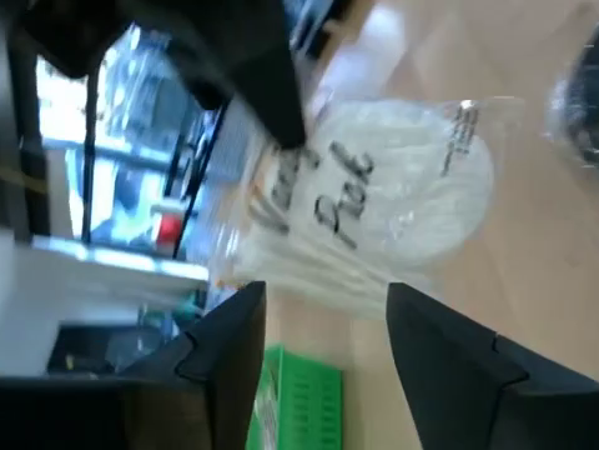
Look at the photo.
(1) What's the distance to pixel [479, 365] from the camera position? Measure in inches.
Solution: Approximately 2.5 inches
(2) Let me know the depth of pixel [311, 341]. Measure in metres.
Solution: Approximately 0.381 metres
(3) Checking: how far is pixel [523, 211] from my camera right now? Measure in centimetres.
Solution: Approximately 19.5 centimetres
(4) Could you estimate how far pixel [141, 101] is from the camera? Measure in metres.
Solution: Approximately 2.474 metres
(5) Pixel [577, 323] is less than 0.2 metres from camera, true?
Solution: Yes
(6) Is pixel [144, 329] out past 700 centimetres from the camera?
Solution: No
